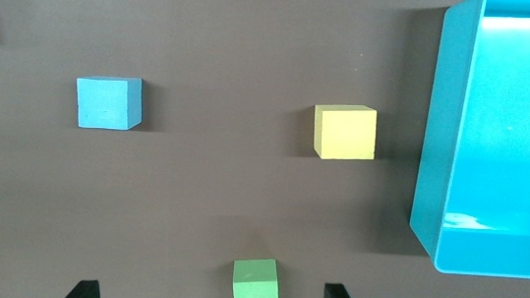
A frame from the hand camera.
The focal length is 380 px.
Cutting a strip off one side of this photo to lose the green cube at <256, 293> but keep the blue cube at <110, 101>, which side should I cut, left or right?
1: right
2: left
1: right
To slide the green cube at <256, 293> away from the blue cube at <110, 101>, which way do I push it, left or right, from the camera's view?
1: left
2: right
2: right
